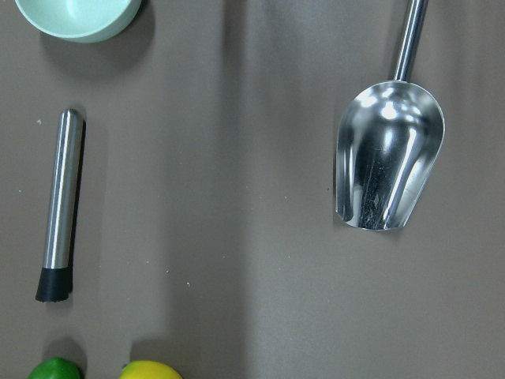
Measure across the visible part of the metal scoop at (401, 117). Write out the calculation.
Actual size ≈ 8.7 cm
Edges: (355, 98), (442, 135)
Apparent size = √((442 − 355)² + (135 − 98)²) = 95 px
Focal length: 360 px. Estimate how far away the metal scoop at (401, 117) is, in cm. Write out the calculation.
Depth = focal length × actual size / apparent size = 360 × 8.7 / 95 = 33.0 cm
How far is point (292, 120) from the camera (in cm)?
39.0
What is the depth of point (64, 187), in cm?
39.2
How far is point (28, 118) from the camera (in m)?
0.416
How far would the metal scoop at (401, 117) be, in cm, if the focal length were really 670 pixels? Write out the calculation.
Depth = focal length × actual size / apparent size = 670 × 8.7 / 95 = 61.4 cm
